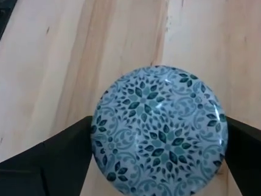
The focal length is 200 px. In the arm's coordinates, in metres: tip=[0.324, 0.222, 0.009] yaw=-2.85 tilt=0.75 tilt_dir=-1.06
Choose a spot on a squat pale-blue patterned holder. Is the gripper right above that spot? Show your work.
Squat pale-blue patterned holder: pixel (159, 130)
Spot straight below the gripper: (160, 127)
Offset right in the image ≈ 0.001 m
Offset up in the image ≈ -0.006 m
Image right, in the arm's axes = (cos(yaw), sin(yaw)) = (cos(-2.85), sin(-2.85)) = (-0.958, -0.287)
Image up, in the arm's axes = (-sin(yaw), cos(yaw)) = (0.287, -0.958)
Move = offset right * image right + offset up * image up = 0.001 * (-0.958, -0.287) + (-0.006) * (0.287, -0.958) = (-0.003, 0.005) m
New position = tip + move = (0.324, 0.222) + (-0.003, 0.005) = (0.321, 0.227) m
Distance to move = sqrt((-0.003)^2 + 0.005^2) = 0.006 m
Lined up (within 0.02 m)? 0.006 < 0.02, so yes
